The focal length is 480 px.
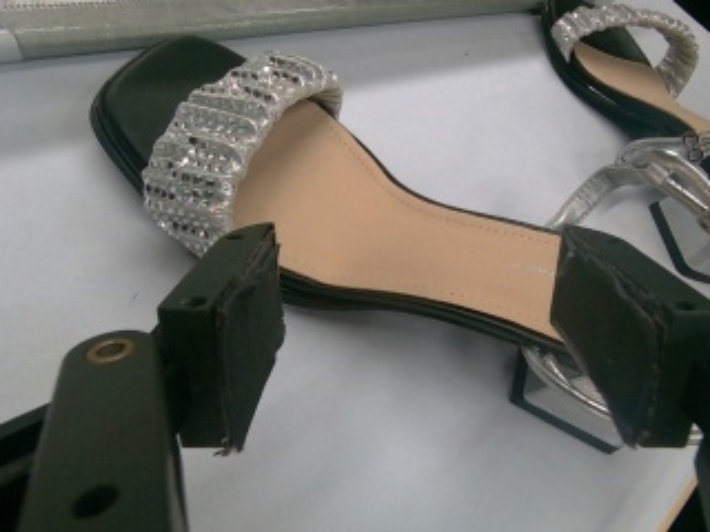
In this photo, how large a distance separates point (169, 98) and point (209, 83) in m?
0.019

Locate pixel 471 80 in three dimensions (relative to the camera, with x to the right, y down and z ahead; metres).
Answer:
(0.071, -0.112, 0.285)

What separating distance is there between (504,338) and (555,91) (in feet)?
0.750

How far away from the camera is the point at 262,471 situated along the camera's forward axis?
0.142m

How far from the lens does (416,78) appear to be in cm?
26.8

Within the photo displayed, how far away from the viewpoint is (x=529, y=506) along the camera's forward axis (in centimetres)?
15.9

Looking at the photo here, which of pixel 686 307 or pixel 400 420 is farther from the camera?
pixel 400 420

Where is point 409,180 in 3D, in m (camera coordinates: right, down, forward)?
(0.026, -0.040, 0.223)

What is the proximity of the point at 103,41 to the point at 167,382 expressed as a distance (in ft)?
0.617

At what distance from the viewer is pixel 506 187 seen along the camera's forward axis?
24.3cm

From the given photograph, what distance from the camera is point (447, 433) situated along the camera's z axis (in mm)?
165

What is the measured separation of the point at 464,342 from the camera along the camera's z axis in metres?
0.186

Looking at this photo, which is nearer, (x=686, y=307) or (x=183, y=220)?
(x=686, y=307)

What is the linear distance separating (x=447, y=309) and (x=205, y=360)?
9.4cm

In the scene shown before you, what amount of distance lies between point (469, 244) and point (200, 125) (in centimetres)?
9.6

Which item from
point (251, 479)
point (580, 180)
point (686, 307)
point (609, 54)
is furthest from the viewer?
point (609, 54)

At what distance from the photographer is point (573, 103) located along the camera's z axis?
31.0 centimetres

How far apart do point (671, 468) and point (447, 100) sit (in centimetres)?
20.8

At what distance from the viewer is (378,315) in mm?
181

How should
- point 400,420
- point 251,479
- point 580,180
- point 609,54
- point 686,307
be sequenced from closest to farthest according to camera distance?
point 686,307
point 251,479
point 400,420
point 580,180
point 609,54

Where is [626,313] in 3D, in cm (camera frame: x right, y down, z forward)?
(4.6, 0.8, 7.8)

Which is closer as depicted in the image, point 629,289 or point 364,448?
point 629,289

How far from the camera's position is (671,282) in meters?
0.078
